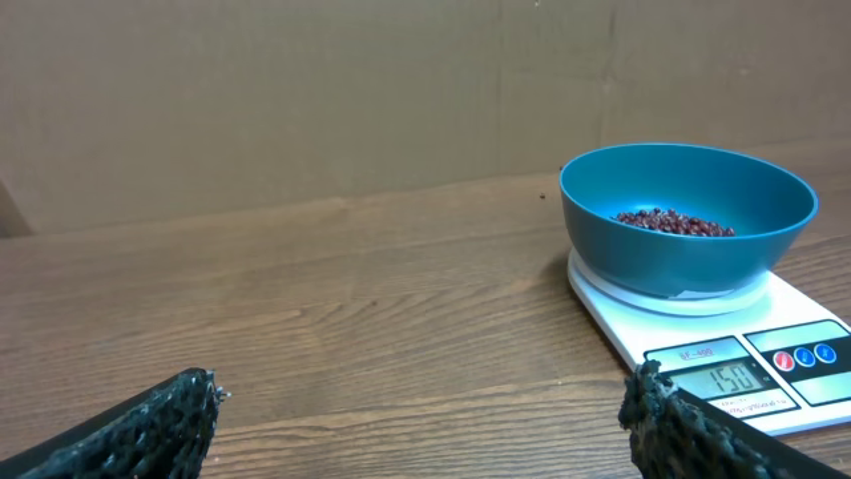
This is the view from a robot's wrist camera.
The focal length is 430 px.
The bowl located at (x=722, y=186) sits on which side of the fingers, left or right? Right.
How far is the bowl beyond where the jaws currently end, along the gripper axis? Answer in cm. Around 27.8 centimetres.
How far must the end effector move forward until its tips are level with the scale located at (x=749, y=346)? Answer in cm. Around 15.6 centimetres.
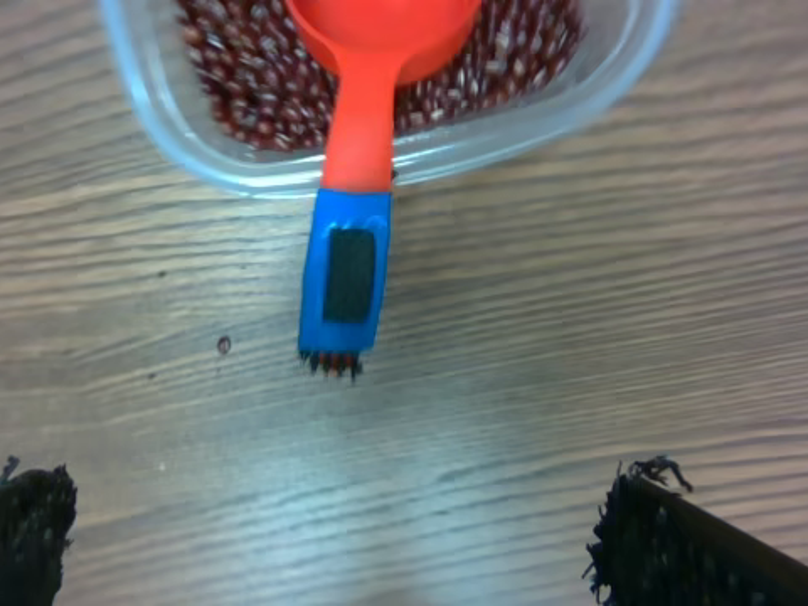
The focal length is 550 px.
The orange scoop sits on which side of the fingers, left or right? Right.
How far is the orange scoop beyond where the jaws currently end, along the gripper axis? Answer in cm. Around 11.6 centimetres.
